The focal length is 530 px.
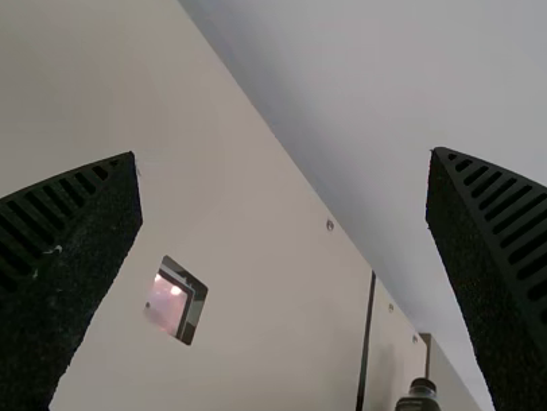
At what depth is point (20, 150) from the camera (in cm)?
34.5

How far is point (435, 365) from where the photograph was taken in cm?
100.4

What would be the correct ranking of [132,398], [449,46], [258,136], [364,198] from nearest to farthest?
[132,398] < [449,46] < [258,136] < [364,198]

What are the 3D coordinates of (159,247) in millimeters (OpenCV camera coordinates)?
(-92, 33, 443)

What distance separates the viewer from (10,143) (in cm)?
33.9

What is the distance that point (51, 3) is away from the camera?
1.211 ft

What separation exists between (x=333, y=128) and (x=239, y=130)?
0.428 ft

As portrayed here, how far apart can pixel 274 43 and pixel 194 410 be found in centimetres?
35.2

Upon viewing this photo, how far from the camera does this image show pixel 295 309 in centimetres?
62.0

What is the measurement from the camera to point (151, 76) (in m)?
0.447

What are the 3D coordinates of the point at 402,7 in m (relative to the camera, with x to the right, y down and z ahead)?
(0.119, -0.184, 0.467)

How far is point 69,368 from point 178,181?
6.79 inches

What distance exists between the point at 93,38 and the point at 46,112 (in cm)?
7.4

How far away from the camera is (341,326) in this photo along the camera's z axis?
2.346 ft

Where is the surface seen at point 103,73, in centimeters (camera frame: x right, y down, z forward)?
(-12.9, -10.1, 40.3)

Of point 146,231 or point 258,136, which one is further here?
point 258,136

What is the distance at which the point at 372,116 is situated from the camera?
0.594 m

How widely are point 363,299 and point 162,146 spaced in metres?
0.449

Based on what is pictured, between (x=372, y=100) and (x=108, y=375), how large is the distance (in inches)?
14.71

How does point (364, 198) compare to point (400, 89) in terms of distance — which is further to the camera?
point (364, 198)

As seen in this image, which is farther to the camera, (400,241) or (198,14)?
(400,241)

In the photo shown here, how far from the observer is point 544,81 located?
0.503 metres

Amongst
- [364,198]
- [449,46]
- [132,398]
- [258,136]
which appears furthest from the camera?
[364,198]
